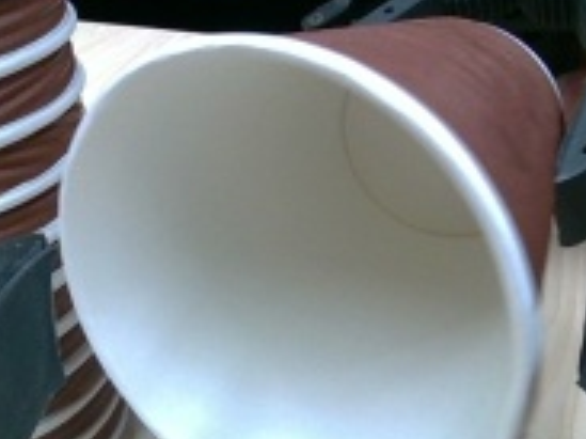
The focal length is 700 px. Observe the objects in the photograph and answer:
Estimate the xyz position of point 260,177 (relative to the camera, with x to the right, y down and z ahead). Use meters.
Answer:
(-0.006, -0.008, 0.136)

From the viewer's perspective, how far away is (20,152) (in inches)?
6.06

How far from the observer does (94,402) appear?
0.20 m

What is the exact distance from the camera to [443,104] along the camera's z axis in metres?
0.09

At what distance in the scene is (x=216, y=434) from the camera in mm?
127

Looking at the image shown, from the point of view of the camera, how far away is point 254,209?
138 millimetres

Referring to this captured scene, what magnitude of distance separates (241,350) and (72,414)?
84mm

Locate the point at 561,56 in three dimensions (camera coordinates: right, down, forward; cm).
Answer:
(8.2, -5.0, 21.7)

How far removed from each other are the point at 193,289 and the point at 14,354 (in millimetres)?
55

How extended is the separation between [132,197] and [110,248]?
1.0cm

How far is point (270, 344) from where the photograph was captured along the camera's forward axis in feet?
0.45

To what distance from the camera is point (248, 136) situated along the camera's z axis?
5.09 inches

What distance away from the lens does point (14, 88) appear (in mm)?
147

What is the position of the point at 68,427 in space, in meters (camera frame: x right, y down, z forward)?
(-0.064, 0.060, 0.195)

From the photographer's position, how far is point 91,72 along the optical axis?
0.52 m

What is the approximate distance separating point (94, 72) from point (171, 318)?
1.385ft
